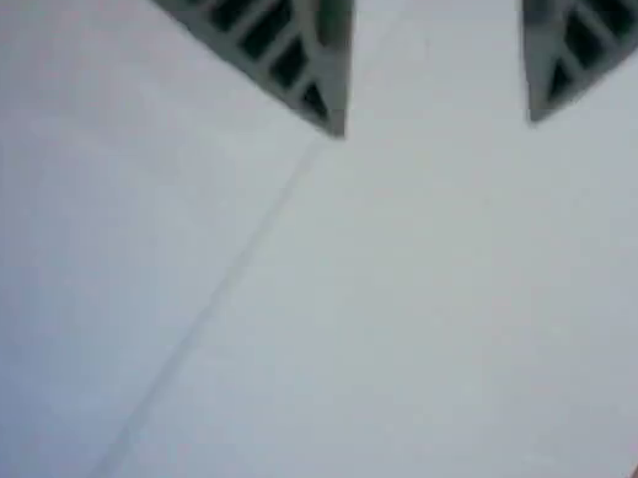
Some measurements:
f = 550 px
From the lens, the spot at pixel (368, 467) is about 24.2 cm away.
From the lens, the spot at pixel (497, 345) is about 24.5 cm away.
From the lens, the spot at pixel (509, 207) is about 25.5 cm away.
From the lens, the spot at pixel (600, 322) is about 24.0 cm away.
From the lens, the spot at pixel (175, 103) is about 26.3 cm away.
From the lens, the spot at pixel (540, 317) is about 24.3 cm away.
